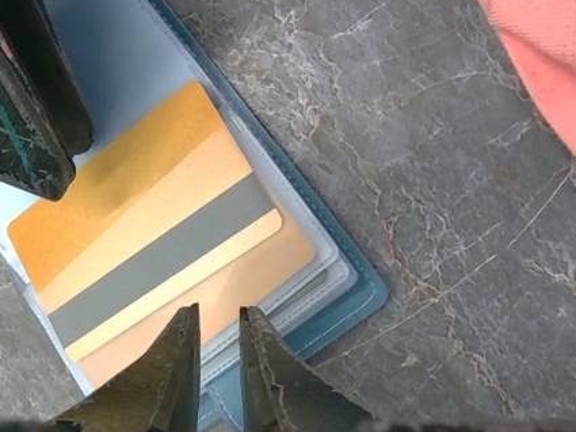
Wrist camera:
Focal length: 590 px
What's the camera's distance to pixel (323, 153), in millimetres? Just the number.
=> 184
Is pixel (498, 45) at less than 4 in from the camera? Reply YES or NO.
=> NO
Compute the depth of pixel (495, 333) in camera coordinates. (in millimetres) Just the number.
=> 175
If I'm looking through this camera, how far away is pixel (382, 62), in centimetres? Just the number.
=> 18.0
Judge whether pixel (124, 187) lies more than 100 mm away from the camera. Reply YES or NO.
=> YES
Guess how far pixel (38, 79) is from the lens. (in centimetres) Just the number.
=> 16.9
